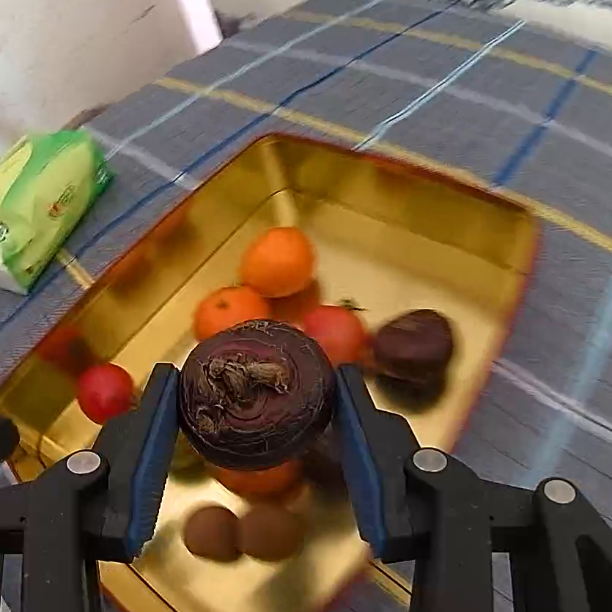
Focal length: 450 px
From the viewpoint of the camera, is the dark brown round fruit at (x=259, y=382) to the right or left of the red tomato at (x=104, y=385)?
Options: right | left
right
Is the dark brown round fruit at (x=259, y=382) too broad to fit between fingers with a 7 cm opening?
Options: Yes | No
No
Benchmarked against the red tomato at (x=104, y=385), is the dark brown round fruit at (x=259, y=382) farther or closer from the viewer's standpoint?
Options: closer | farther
closer
